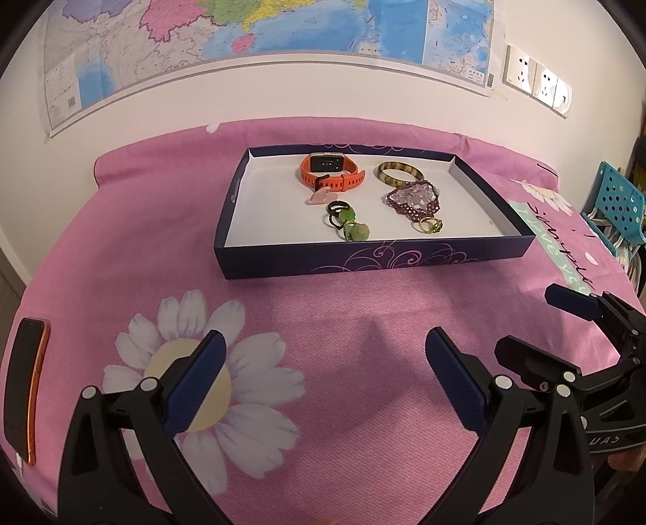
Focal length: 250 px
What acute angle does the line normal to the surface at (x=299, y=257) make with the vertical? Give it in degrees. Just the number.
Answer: 88
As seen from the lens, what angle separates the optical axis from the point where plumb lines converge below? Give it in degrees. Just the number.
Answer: 43
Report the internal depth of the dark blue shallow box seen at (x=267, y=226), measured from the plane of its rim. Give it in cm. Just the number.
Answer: 2.9
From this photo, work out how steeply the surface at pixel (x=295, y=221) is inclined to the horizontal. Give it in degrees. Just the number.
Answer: 1
